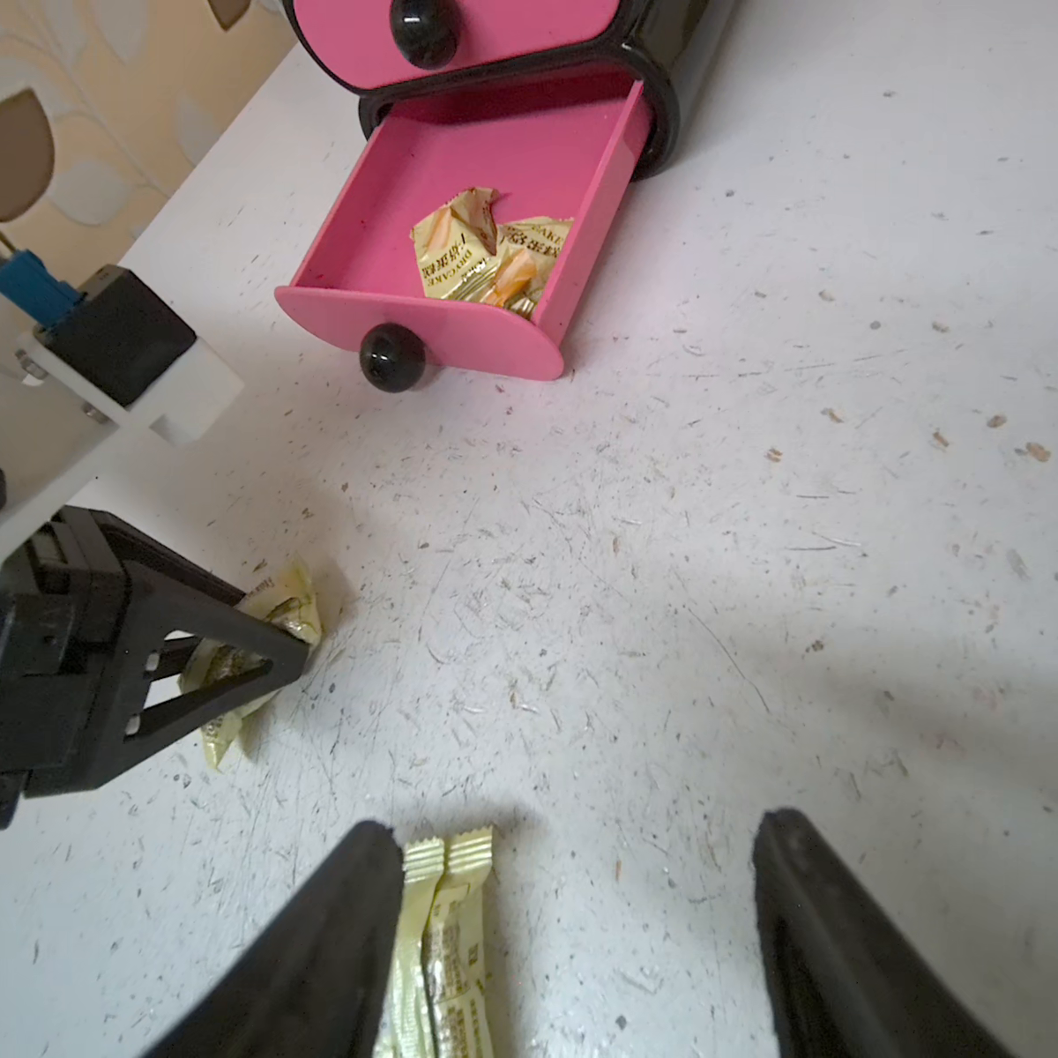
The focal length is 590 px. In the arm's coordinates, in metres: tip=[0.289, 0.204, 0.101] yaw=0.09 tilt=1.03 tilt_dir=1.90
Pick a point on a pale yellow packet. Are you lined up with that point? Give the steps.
Pale yellow packet: at (455, 964)
Spot straight below the gripper: (686, 869)
Offset right in the image ≈ -0.061 m
Offset up in the image ≈ -0.023 m
Image right, in the arm's axes = (cos(yaw), sin(yaw)) = (cos(0.09), sin(0.09)) = (0.996, 0.090)
Image up, in the arm's axes = (-sin(yaw), cos(yaw)) = (-0.090, 0.996)
Move = offset right · image right + offset up · image up = -0.061 · (0.996, 0.090) + (-0.023) · (-0.090, 0.996) = (-0.059, -0.028) m
Goal = tip + move = (0.289, 0.204) + (-0.059, -0.028) = (0.230, 0.176) m
Distance to move = √((-0.059)² + (-0.028)²) = 0.065 m
Lined up (within 0.02 m)? 0.065 ≥ 0.02, so no
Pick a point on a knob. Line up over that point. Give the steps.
Knob: at (396, 354)
Spot straight below the gripper: (686, 869)
Offset right in the image ≈ -0.111 m
Offset up in the image ≈ 0.196 m
Image right, in the arm's axes = (cos(yaw), sin(yaw)) = (cos(0.09), sin(0.09)) = (0.996, 0.090)
Image up, in the arm's axes = (-sin(yaw), cos(yaw)) = (-0.090, 0.996)
Move = offset right · image right + offset up · image up = -0.111 · (0.996, 0.090) + 0.196 · (-0.090, 0.996) = (-0.128, 0.185) m
Goal = tip + move = (0.289, 0.204) + (-0.128, 0.185) = (0.161, 0.389) m
Distance to move = √((-0.128)² + 0.185²) = 0.225 m
Lined up before moving (within 0.02 m)? 0.225 ≥ 0.02, so no
